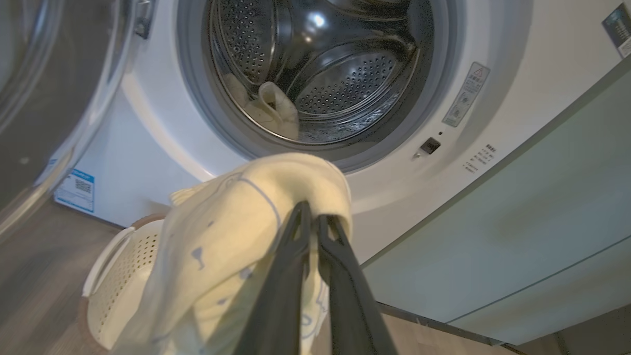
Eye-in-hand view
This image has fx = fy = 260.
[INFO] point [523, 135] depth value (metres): 0.338
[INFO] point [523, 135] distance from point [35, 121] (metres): 0.517
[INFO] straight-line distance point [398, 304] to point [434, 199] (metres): 0.406
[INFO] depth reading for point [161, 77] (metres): 0.324
